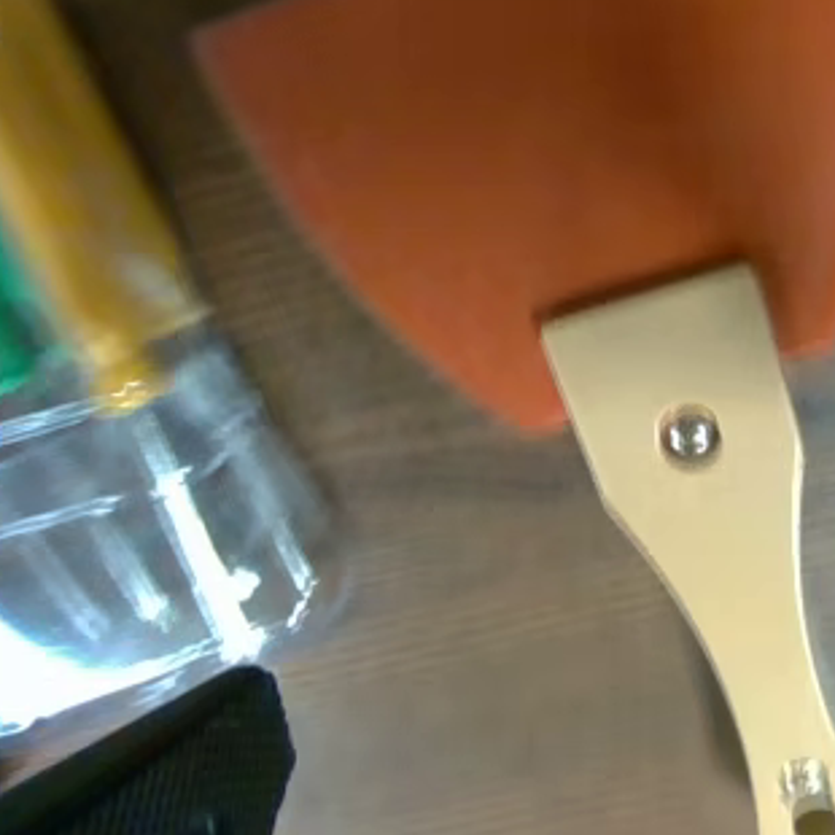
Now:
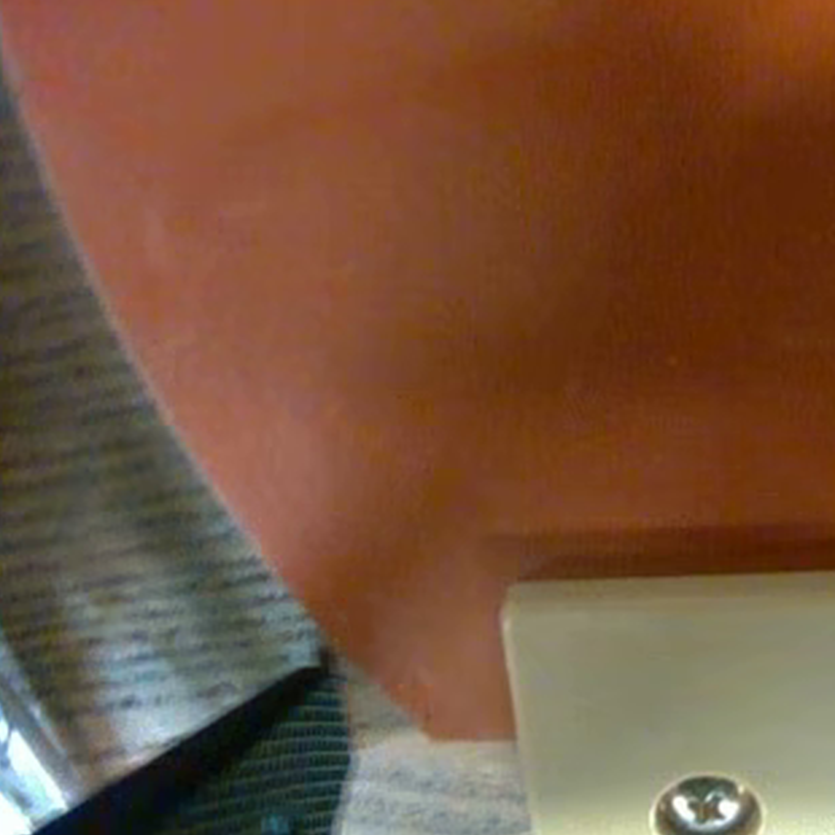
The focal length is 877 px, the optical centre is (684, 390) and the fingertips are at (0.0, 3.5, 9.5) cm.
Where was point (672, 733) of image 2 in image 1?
[654, 371]
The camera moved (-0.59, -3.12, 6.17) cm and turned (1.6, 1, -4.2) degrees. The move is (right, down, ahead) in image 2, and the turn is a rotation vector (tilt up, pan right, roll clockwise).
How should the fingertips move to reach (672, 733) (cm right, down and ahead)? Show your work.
In image 1: (654, 371)
Lens distortion: small
With the camera's turn undone = (654, 371) rotated by (-1.6, -1, 4.2) degrees = (639, 393)
Parallax in y = 393 - 733 = -340 px
Pixels from centre = 393 - 390 = 3 px
Depth = (focal length * move down - pixels from centre * move ahead) / parallax = (877 * (-3.12) - 3 * 6.17) / (-340) = (-2736.24 - 18.51) / (-340) = -2754.75 / (-340) = 8.1 cm
Right of the camera = (x - centre x) * depth / focal length = (672 - 684) * 8.1 / 877 = -0.1 cm
Down from the camera = (y - centre y) * depth / focal length = (733 - 390) * 8.1 / 877 = 3.2 cm
Offset = (right, down, depth) - fingertips = (-0.1, 3.2, 8.1) - (0.0, 3.5, 9.5) = (-0.1, -0.3, -1.4) cm
Between the fingers? yes
